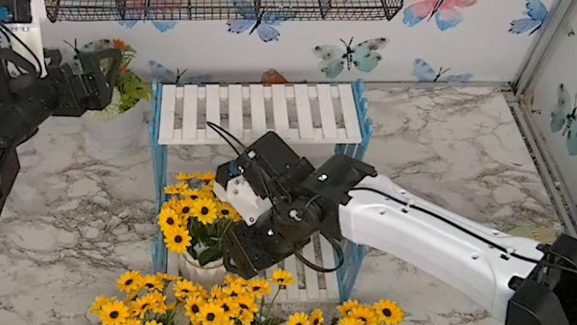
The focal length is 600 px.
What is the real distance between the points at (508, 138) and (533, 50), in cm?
19.2
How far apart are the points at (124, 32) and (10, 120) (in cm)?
58.2
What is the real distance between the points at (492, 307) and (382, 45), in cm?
78.1
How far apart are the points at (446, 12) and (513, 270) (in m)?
0.766
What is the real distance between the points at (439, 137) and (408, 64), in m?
0.178
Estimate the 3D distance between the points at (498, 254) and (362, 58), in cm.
77.5
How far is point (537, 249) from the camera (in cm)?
50.0
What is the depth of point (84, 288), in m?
0.953
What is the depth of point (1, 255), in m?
0.994
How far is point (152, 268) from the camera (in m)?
0.833
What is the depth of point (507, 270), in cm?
49.2
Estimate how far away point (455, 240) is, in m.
0.527
